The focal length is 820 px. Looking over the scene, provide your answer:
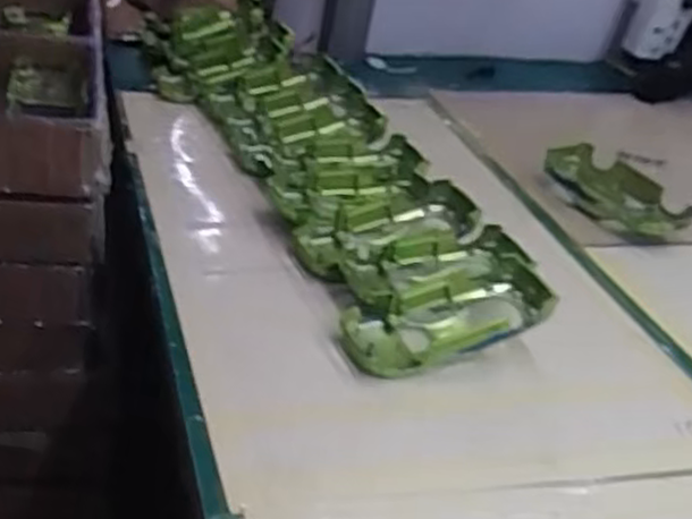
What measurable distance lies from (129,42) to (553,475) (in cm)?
67.6

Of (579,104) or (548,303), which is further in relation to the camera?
(579,104)

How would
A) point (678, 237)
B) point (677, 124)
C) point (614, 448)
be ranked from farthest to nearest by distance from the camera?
point (677, 124) > point (678, 237) > point (614, 448)

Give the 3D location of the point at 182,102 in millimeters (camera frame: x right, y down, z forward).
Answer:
(-158, -148, 783)

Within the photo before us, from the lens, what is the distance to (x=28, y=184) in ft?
1.65

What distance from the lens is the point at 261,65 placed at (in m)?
0.81

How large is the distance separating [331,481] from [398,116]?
515 mm

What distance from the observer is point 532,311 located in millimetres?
539

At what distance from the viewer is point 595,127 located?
932 millimetres

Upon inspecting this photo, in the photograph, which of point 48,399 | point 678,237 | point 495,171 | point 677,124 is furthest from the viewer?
point 677,124

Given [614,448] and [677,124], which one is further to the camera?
[677,124]

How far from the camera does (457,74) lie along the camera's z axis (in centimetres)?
97.1

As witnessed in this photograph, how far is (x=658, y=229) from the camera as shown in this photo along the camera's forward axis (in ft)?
2.30

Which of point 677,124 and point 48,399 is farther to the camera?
point 677,124

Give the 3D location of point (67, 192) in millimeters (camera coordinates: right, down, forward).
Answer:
(-179, -43, 511)

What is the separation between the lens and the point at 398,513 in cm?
41.0

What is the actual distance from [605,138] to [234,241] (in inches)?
18.69

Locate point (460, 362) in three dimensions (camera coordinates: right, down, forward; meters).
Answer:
(0.069, 0.066, 0.521)

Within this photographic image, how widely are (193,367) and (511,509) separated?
197 mm

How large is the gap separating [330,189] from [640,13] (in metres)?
0.56

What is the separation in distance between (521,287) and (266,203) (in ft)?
0.69

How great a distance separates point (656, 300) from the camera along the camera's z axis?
627 millimetres

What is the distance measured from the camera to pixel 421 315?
54.9 centimetres
